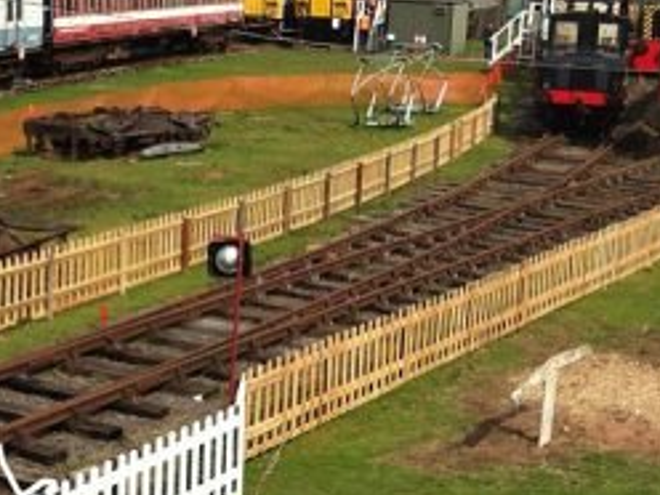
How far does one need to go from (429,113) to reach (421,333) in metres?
22.1

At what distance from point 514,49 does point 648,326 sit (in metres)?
31.9

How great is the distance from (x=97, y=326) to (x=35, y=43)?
1008 inches

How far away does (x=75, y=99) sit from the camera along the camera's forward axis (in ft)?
124

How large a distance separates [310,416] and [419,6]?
44.1 metres

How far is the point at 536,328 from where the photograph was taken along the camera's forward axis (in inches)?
735

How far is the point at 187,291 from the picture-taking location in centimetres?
1953

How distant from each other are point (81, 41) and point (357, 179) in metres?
20.7

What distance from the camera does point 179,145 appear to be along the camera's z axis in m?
30.3

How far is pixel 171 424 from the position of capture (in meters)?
14.2

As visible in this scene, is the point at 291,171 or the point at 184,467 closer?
the point at 184,467

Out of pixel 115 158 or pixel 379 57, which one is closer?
pixel 115 158

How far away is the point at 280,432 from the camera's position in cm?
1394

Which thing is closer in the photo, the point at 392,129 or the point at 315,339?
the point at 315,339

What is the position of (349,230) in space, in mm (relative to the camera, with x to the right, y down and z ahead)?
(325, -289, 23989)

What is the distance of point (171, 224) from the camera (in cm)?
2038

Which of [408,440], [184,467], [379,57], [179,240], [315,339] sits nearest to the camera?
[184,467]

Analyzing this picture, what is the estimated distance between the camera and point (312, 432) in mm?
14414

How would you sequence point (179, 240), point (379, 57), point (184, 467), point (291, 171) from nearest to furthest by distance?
point (184, 467)
point (179, 240)
point (291, 171)
point (379, 57)

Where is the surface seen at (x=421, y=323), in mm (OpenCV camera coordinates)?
(1018, 841, 16276)

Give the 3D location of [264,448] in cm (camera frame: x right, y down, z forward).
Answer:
(-62, 188, 1371)

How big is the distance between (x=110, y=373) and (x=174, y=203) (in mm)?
10089

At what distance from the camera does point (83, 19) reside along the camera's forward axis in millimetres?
44143
